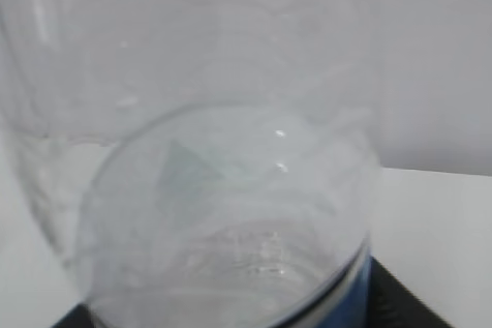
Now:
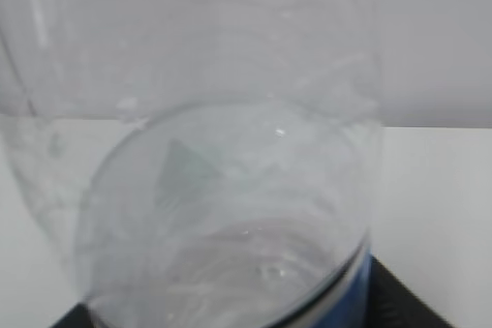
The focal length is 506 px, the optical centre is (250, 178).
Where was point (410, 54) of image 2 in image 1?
[410, 103]
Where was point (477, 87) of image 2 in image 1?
[472, 136]
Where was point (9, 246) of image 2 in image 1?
[22, 280]
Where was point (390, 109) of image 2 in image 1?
[389, 152]
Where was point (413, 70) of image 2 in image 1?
[413, 118]
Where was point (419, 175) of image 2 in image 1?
[417, 221]
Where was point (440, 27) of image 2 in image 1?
[439, 80]
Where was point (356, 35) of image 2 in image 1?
[358, 85]
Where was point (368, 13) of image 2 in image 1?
[371, 65]
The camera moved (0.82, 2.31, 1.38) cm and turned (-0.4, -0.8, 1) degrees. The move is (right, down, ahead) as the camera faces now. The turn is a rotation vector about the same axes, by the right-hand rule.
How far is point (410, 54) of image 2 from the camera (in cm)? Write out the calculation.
Match in image 1: (410, 103)
Lens distortion: small
Corrected for the turn = (410, 103) rotated by (0.4, 0.8, -1) degrees = (417, 96)
Disparity in y = 96 - 54 = 42 px
Pixels from centre = 96 - 178 = -82 px
Depth = (focal length * move down - pixels from centre * move ahead) / disparity = (506 * 2.31 - (-82) * 1.38) / 42 = (1168.86 - (-113.16)) / 42 = 1282.02 / 42 = 30.5 cm
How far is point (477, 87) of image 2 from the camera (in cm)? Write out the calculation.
Match in image 1: (472, 136)
Lens distortion: small
Corrected for the turn = (472, 136) rotated by (0.4, 0.8, -1) degrees = (480, 128)
Disparity in y = 128 - 87 = 41 px
Pixels from centre = 128 - 178 = -50 px
Depth = (focal length * move down - pixels from centre * move ahead) / disparity = (506 * 2.31 - (-50) * 1.38) / 41 = (1168.86 - (-69)) / 41 = 1237.86 / 41 = 30.2 cm
